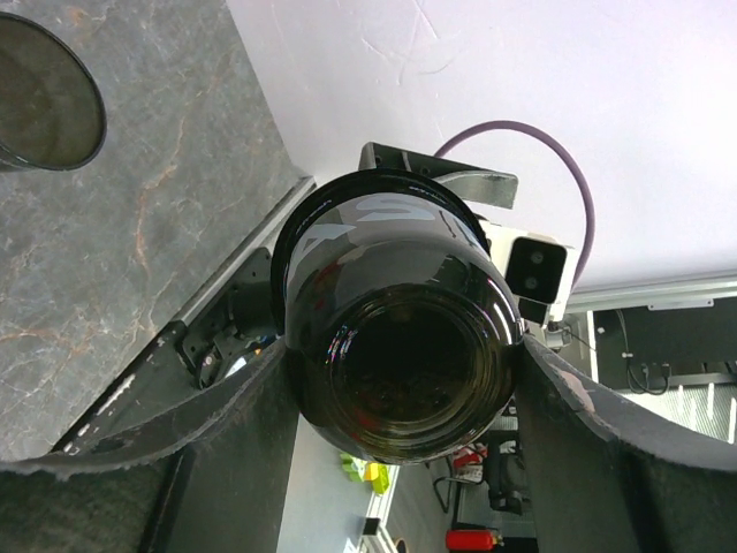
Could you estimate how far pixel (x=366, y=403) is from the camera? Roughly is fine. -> 13 centimeters
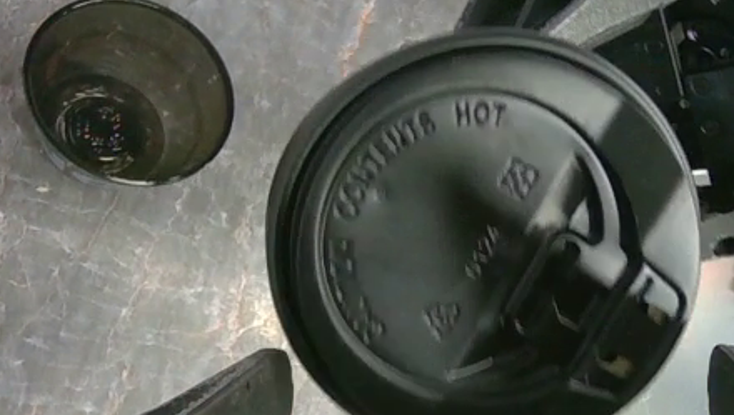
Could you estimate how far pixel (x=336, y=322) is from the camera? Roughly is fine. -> 13 centimeters
